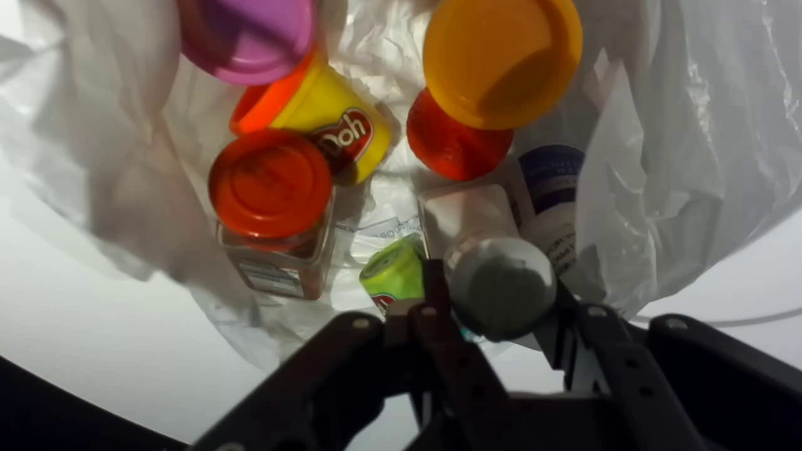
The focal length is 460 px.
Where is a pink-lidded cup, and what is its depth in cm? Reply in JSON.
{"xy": [250, 43], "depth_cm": 15.0}
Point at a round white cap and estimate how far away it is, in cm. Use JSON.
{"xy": [505, 276], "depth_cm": 13.6}
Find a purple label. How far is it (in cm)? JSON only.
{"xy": [555, 172], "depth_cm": 19.2}
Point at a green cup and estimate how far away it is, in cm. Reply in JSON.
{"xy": [394, 272], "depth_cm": 22.9}
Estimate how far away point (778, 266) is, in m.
0.268
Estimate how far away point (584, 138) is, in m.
0.214
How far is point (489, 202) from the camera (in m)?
0.178
